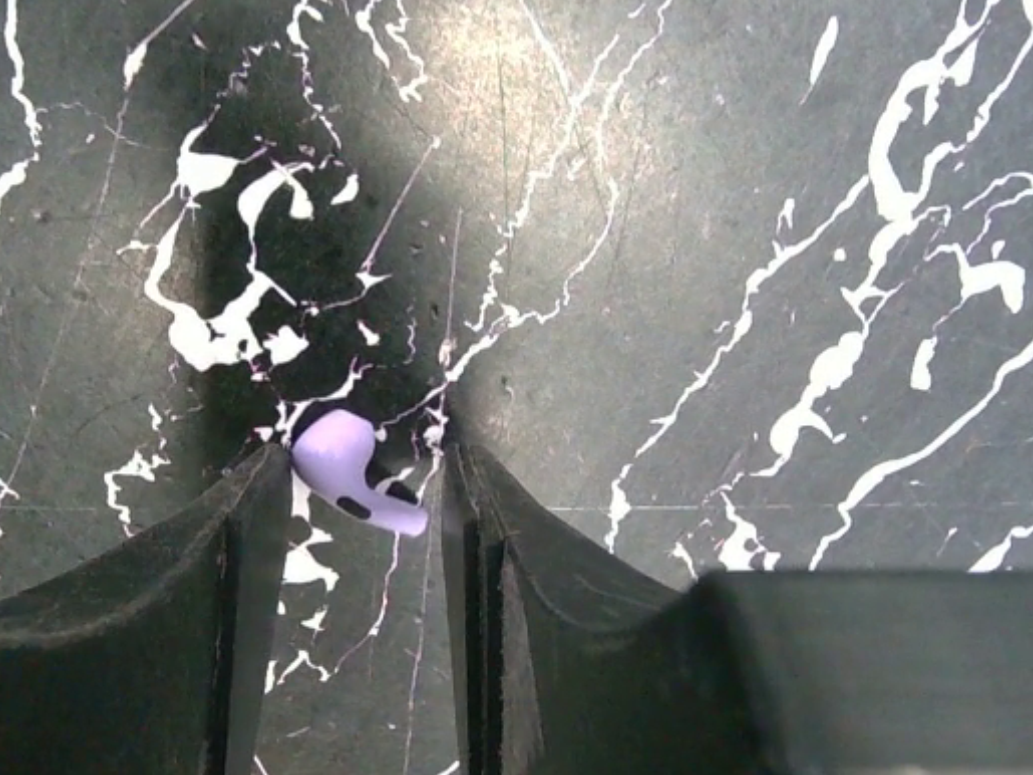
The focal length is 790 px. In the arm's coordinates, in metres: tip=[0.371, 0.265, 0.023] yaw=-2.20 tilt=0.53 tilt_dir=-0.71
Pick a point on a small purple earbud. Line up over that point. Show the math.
Small purple earbud: at (354, 470)
Going straight down, the gripper lands at: (365, 447)
Offset right in the image ≈ -0.002 m
Offset up in the image ≈ -0.004 m
Image right, in the arm's axes = (cos(yaw), sin(yaw)) = (cos(-2.20), sin(-2.20)) = (-0.589, -0.808)
Image up, in the arm's axes = (-sin(yaw), cos(yaw)) = (0.808, -0.589)
Move = offset right * image right + offset up * image up = -0.002 * (-0.589, -0.808) + (-0.004) * (0.808, -0.589) = (-0.002, 0.004) m
Target = tip + move = (0.371, 0.265) + (-0.002, 0.004) = (0.369, 0.269) m
Length of the move = sqrt((-0.002)^2 + 0.004^2) = 0.004 m
Lined up before moving (within 0.02 m)? 0.004 < 0.02, so yes
